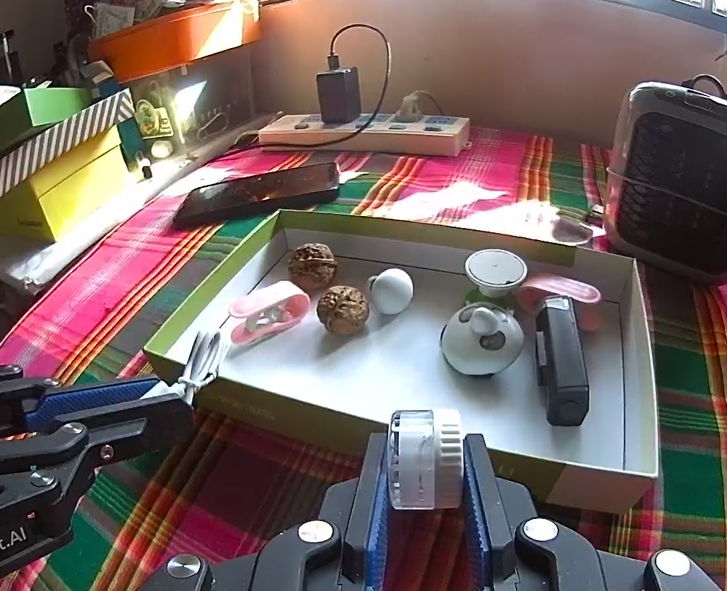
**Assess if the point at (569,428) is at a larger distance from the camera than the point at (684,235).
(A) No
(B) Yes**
(A) No

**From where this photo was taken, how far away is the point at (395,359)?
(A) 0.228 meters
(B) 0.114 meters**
(A) 0.228 meters

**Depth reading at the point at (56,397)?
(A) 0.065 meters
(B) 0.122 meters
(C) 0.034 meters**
(B) 0.122 meters

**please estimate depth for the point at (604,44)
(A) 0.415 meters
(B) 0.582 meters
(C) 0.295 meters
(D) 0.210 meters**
(A) 0.415 meters

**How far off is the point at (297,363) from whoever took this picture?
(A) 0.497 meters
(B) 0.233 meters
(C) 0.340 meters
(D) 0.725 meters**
(B) 0.233 meters

